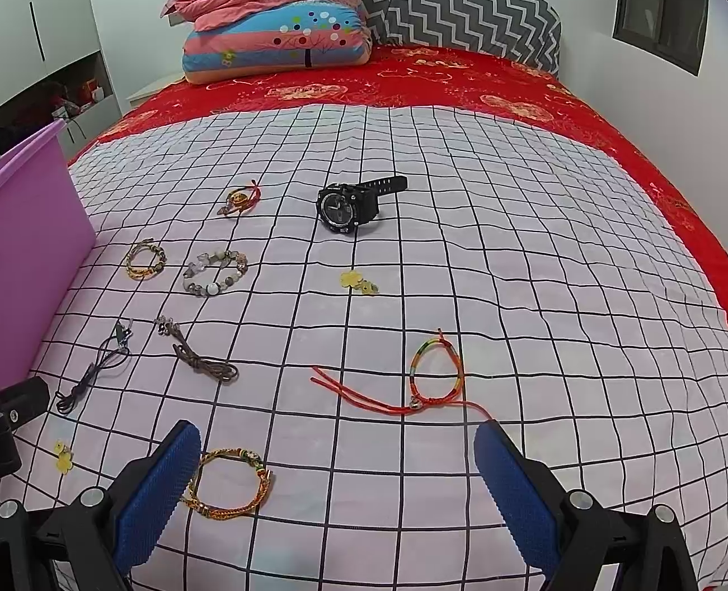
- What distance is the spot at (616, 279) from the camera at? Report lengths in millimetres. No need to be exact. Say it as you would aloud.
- three hundred thirty-two millimetres
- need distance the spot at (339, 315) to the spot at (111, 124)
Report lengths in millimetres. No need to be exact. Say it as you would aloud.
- two thousand five hundred one millimetres
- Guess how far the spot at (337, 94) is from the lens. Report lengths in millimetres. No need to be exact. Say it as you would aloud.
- seven hundred fifty-five millimetres
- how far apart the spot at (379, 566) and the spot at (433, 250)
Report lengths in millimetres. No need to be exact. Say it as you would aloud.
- two hundred eighty-six millimetres
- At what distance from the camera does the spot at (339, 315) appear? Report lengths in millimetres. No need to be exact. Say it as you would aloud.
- two hundred ninety-one millimetres
